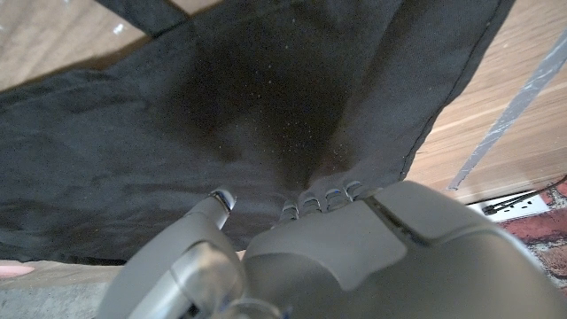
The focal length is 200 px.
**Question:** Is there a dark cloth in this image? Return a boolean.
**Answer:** true

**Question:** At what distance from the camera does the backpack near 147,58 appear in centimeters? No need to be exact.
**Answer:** no backpack visible

